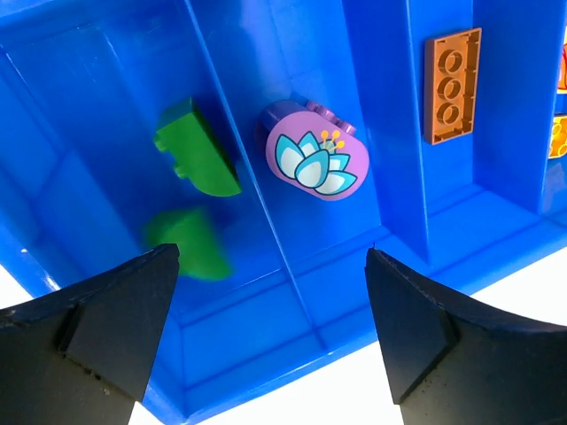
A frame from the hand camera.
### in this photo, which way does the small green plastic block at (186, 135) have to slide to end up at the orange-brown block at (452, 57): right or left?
right

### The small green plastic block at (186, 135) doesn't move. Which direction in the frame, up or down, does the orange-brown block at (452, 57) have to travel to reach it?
down

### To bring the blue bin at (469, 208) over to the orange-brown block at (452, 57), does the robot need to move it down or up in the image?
up

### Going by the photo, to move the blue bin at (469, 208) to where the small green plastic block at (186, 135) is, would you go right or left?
left

